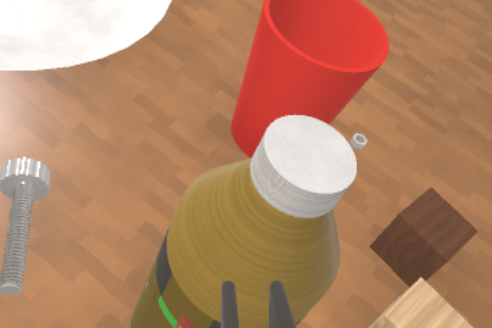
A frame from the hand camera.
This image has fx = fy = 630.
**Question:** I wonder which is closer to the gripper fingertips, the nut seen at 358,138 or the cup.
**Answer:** cup

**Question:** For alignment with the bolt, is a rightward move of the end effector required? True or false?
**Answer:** False.

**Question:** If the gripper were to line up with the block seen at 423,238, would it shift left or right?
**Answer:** right

